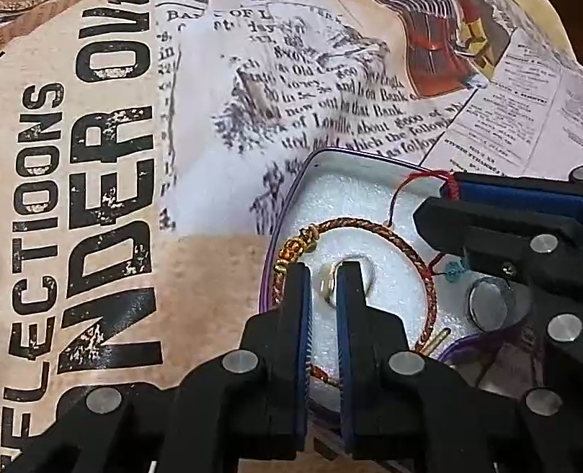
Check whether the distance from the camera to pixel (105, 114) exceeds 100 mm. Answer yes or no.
yes
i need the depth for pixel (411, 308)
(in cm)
The depth is 14.5 cm.
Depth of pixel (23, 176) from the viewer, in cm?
Roughly 17.6 cm from the viewpoint.
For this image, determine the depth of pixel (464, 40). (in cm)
Roughly 28.4 cm from the viewpoint.
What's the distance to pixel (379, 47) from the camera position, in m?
I'd estimate 0.234 m.
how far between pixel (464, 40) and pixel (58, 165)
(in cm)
Just about 27.9 cm.
